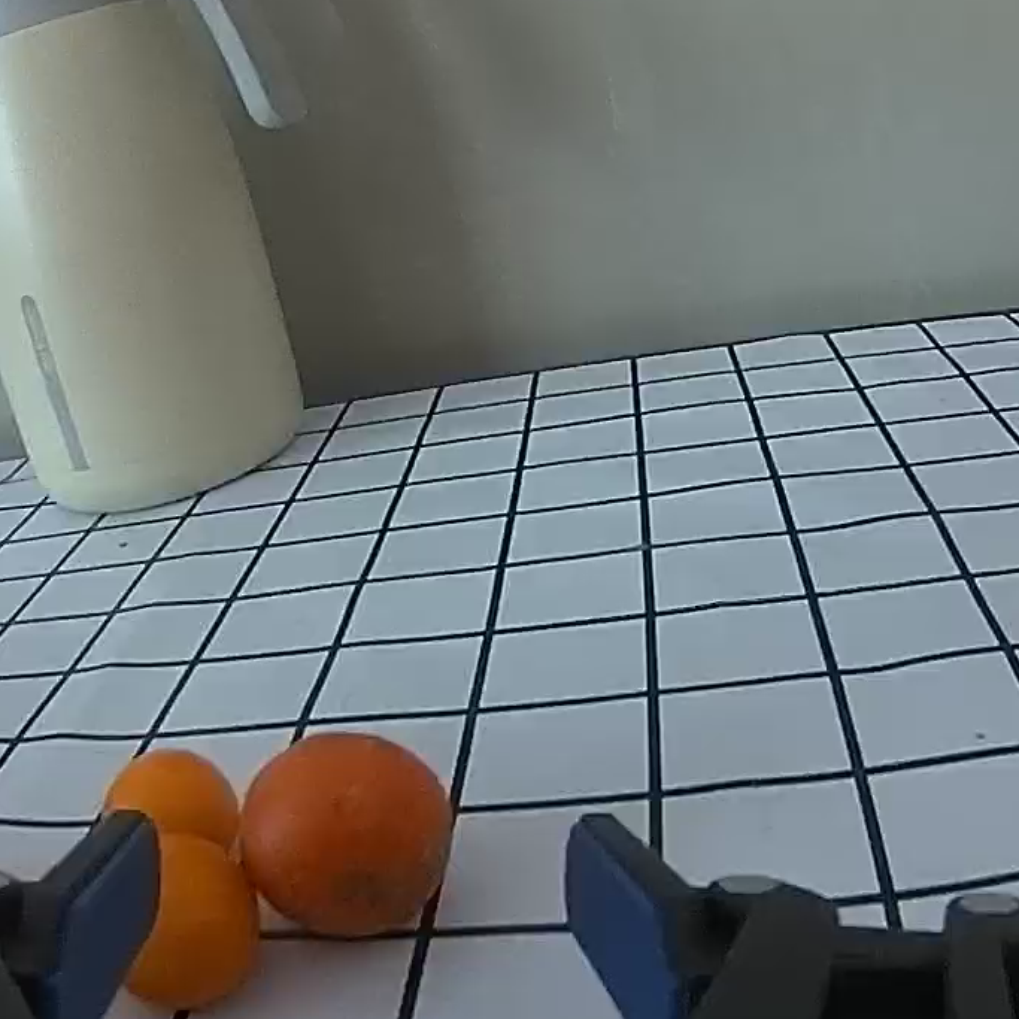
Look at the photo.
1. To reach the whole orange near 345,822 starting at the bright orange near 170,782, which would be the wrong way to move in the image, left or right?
left
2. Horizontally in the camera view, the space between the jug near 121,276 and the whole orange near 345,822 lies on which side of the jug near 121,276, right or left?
right
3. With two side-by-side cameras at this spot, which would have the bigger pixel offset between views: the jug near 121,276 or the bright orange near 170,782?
the bright orange
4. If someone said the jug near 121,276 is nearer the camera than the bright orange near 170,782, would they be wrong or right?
wrong
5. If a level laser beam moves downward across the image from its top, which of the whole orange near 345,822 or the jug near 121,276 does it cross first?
the jug
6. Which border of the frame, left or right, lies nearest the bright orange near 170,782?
left
